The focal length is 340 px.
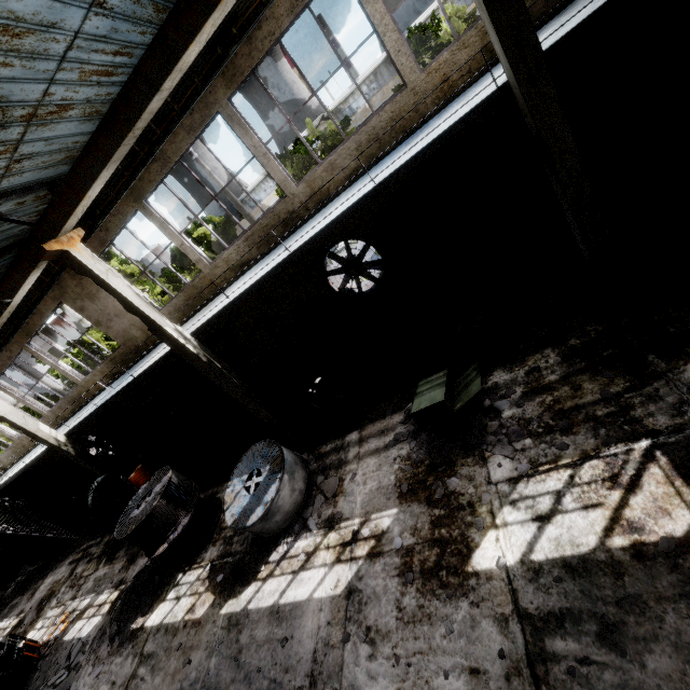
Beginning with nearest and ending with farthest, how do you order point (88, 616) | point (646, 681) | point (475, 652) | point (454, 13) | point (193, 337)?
point (646, 681) < point (475, 652) < point (193, 337) < point (88, 616) < point (454, 13)

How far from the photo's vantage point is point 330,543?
6836mm

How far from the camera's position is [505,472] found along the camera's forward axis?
5562mm

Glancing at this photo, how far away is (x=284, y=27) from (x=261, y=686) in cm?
1307

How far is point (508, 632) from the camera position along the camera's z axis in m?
4.20

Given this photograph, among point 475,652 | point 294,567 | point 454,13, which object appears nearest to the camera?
point 475,652

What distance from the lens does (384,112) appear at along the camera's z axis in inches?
339

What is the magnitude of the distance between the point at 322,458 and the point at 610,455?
604 centimetres

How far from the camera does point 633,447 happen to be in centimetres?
467

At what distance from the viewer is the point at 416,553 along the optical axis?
18.3 ft

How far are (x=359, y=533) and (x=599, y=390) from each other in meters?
4.85

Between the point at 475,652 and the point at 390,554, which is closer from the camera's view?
the point at 475,652

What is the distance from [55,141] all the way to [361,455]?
1085 centimetres

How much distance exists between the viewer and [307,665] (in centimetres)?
548

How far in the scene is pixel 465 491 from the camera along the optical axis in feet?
19.0

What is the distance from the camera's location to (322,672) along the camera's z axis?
207 inches

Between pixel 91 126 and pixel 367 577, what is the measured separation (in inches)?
498

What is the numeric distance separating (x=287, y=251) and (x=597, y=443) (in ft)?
24.8

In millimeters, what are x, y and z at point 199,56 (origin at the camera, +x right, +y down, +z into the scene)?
(-3468, -6896, 8250)

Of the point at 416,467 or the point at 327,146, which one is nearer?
the point at 416,467

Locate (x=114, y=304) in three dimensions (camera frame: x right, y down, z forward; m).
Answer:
(-8.76, -1.54, 13.12)

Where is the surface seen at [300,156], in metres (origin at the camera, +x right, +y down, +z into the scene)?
(-2.93, -12.32, 22.59)

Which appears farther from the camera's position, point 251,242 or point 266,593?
point 251,242
